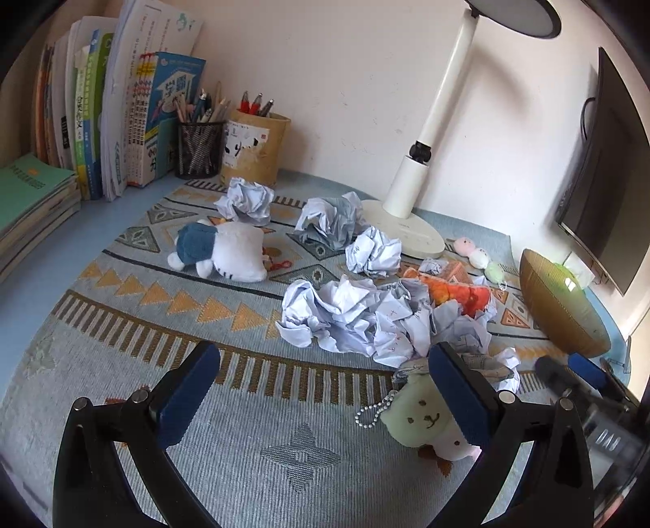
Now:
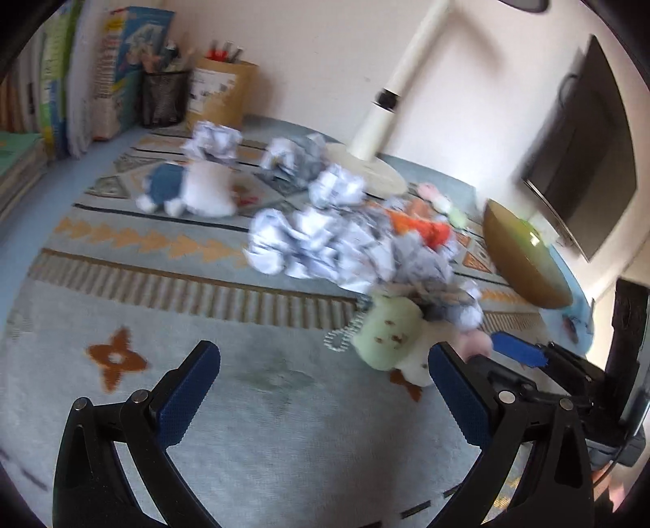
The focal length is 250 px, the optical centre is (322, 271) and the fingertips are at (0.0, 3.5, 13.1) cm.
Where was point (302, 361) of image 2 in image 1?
[328, 437]
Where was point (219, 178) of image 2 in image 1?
[252, 241]
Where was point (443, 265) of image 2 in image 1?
[482, 333]
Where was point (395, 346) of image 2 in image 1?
[428, 426]
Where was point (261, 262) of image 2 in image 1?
[291, 337]
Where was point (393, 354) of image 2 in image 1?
[425, 432]
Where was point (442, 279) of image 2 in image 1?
[480, 349]
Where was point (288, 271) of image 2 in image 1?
[320, 344]
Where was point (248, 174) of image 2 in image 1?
[282, 235]
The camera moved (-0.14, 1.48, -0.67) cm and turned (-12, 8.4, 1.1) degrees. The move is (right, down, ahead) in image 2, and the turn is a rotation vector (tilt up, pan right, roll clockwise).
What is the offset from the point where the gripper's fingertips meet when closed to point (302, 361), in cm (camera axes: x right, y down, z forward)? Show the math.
Same point in image 1: (328, 437)
Lens distortion: too large to triangulate
Depth by eye ≈ 14.7 cm
Right of the camera ≈ -1.2 cm
Down from the camera ≈ 5.6 cm
Offset = (right, down, depth) − fingertips = (-1.2, 5.6, 14.7) − (0.0, 3.5, 13.1) = (-1.2, 2.1, 1.6) cm
Between the fingers? no
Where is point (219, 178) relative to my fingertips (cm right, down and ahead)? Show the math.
Same point in image 1: (252, 241)
Lens distortion: too large to triangulate
Depth by eye ≈ 18.7 cm
Right of the camera ≈ -8.6 cm
Down from the camera ≈ -7.7 cm
Offset = (right, down, depth) − fingertips = (-8.6, -7.7, 18.7) − (0.0, 3.5, 13.1) = (-8.6, -11.2, 5.6) cm
Between the fingers? no
